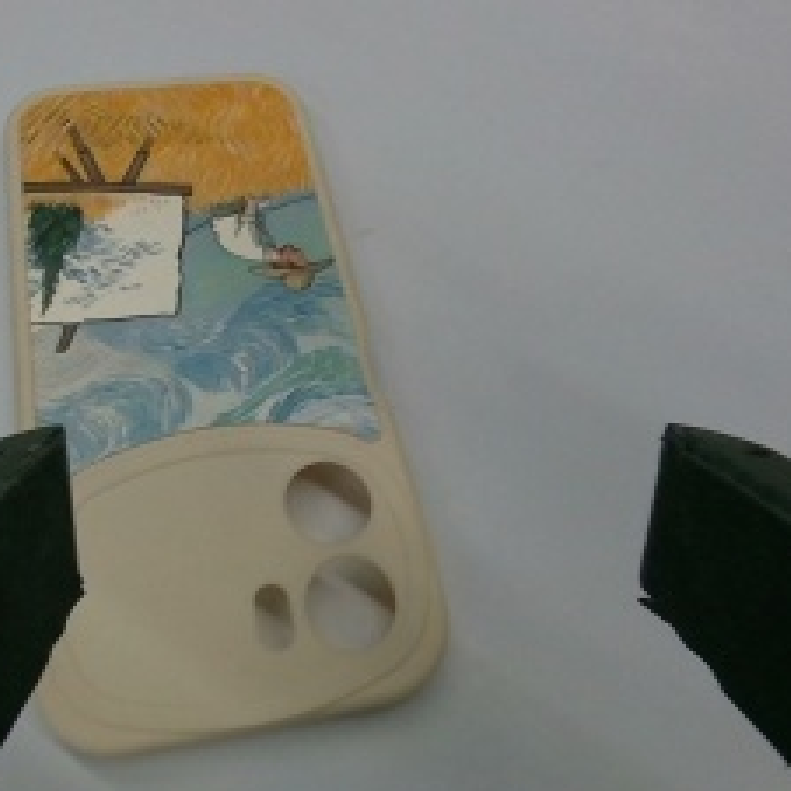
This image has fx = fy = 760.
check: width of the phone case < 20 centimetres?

yes

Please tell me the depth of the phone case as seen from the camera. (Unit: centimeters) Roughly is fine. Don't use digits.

seventeen centimetres

